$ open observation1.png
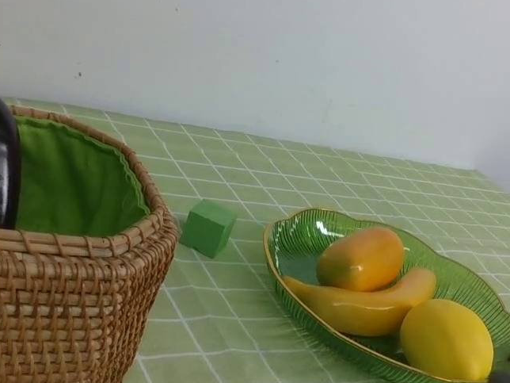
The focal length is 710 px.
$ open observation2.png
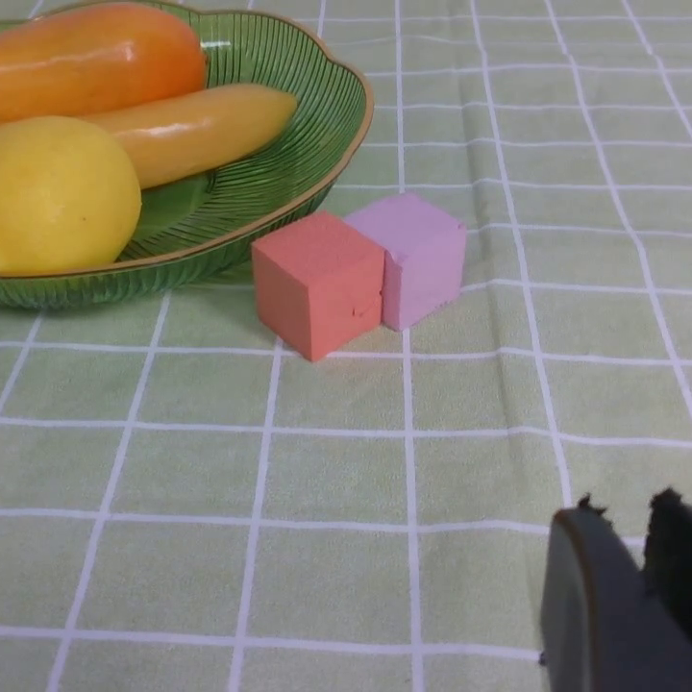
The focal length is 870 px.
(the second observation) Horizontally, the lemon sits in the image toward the left.
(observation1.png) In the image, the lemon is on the right.
